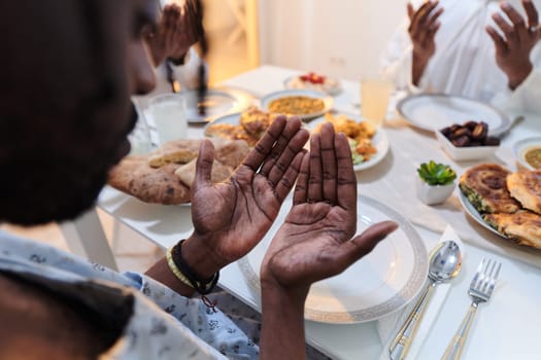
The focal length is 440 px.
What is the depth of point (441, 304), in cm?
54.8
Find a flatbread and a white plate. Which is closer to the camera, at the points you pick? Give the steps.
Flatbread: pixel (148, 181), depth ≈ 68.2 cm
White plate: pixel (365, 276), depth ≈ 57.0 cm
Depths: 57.0 < 68.2
Closer: white plate
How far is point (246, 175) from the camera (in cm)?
63.7
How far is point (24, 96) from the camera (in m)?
0.301
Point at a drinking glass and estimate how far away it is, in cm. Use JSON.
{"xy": [140, 133], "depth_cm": 83.9}
